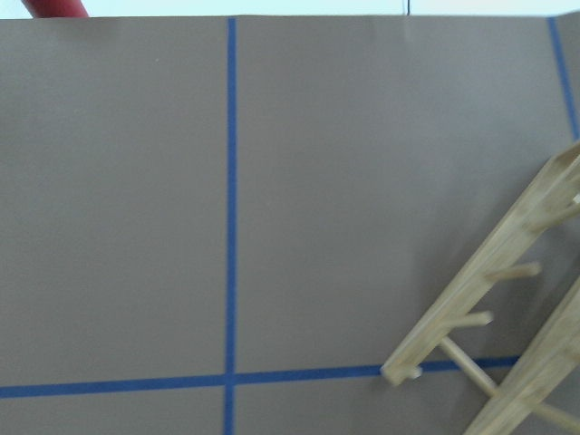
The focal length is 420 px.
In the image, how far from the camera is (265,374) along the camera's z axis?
39.0 centimetres

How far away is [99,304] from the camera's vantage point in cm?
40.1

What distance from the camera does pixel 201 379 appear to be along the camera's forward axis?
387mm

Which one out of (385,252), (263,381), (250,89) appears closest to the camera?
(263,381)

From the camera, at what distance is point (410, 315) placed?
0.404 meters

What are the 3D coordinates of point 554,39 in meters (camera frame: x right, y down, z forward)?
(0.303, -0.206, 0.479)

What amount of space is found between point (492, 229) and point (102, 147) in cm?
40.8

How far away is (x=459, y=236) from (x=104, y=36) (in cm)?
43.8

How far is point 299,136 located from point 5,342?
346 millimetres

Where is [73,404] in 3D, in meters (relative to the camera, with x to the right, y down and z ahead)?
(-0.196, 0.168, 0.380)

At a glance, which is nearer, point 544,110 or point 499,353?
point 499,353

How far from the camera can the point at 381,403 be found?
0.387 metres

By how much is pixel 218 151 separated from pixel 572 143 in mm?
375

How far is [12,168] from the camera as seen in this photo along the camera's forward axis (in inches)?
16.92

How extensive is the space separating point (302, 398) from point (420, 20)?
426 millimetres

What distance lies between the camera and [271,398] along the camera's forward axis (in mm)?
385

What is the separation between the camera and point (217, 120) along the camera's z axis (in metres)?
0.446

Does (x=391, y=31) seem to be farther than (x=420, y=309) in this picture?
Yes

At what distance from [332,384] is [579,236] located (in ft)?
0.953

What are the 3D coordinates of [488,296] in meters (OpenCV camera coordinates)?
(0.194, 0.076, 0.410)

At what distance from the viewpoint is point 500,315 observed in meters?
0.406

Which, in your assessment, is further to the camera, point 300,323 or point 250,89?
point 250,89

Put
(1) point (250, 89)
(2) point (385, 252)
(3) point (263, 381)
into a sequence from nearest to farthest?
1. (3) point (263, 381)
2. (2) point (385, 252)
3. (1) point (250, 89)
